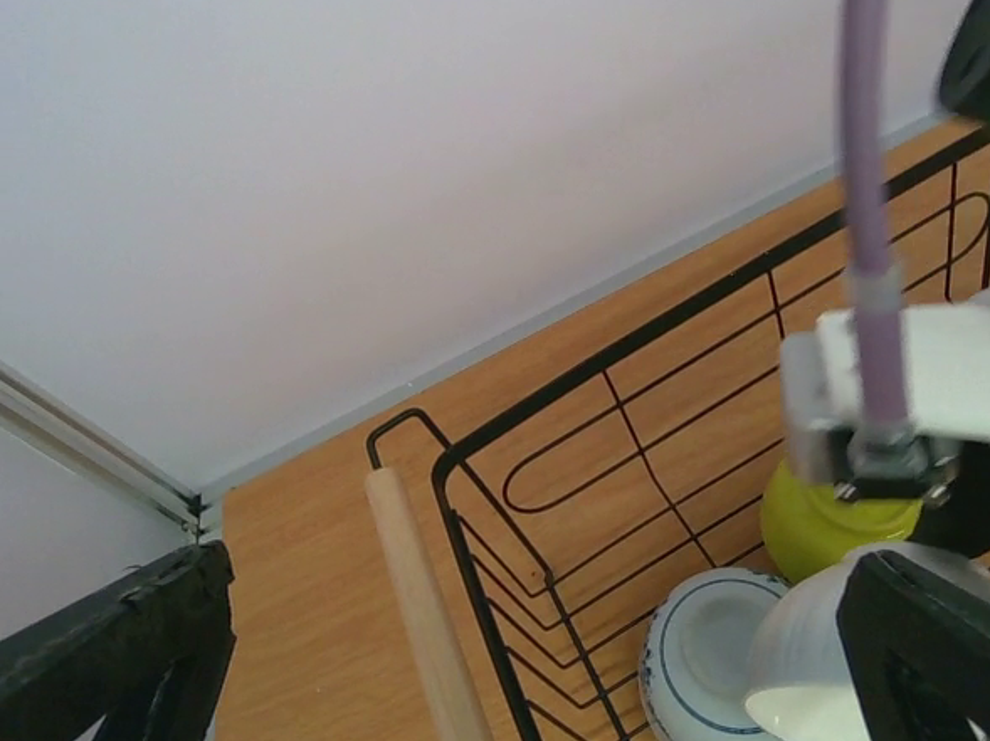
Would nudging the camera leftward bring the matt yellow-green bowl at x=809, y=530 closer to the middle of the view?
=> No.
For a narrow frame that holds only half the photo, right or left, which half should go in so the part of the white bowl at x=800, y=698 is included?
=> Right.
